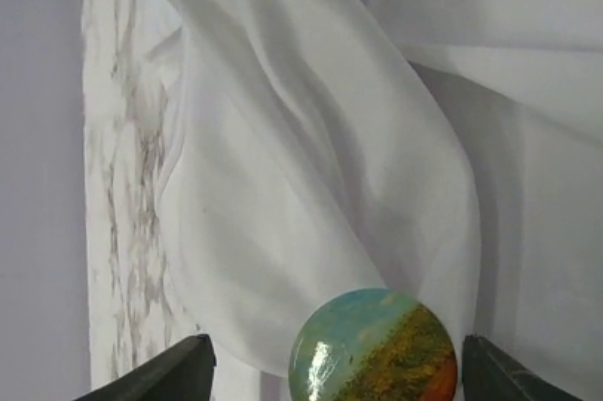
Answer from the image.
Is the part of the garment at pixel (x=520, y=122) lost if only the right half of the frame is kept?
no
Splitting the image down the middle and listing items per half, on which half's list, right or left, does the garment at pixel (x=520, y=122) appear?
right
